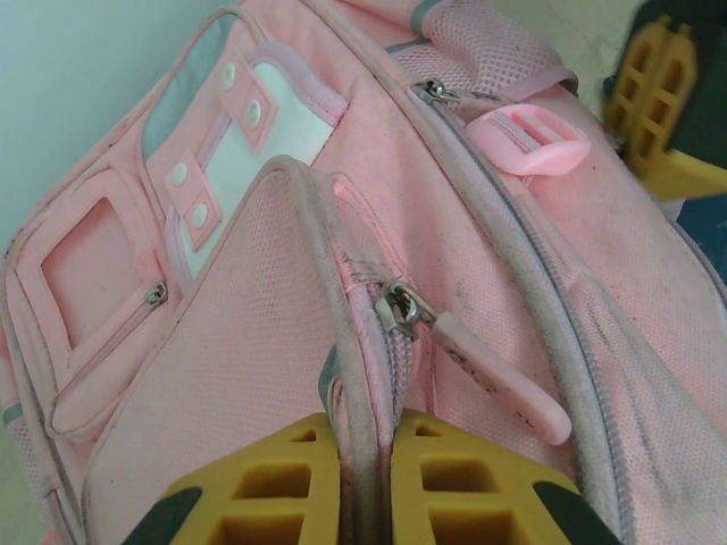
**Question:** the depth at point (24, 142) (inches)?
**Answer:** approx. 14.7 in

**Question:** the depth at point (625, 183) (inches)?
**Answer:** approx. 5.8 in

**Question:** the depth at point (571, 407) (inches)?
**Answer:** approx. 3.8 in

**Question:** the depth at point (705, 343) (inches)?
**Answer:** approx. 4.9 in

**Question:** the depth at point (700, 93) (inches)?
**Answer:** approx. 5.5 in

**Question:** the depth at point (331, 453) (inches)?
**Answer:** approx. 2.9 in

